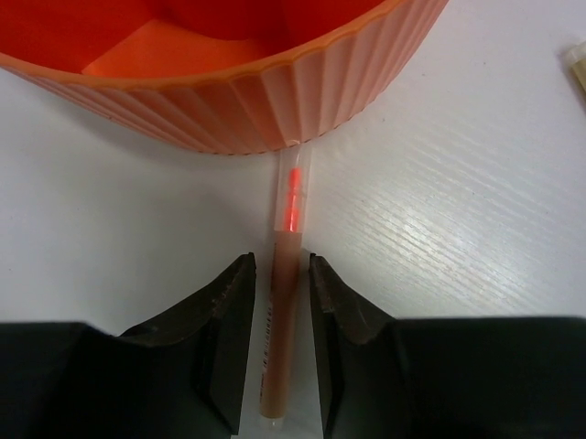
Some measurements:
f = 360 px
[INFO] the spot at pixel (187, 314) vs the spot at pixel (44, 151) nearer: the spot at pixel (187, 314)
[INFO] the spot at pixel (470, 82) observed depth: 150 millimetres
[INFO] Euclidean the spot at pixel (470, 82)–the spot at pixel (44, 151): 187 millimetres
[INFO] the spot at pixel (281, 371) camera distance: 143 millimetres
[INFO] the spot at pixel (332, 395) z-depth: 83 millimetres
[INFO] depth reading for the spot at pixel (174, 133): 102 millimetres
[INFO] the spot at pixel (516, 35) camera depth: 150 millimetres
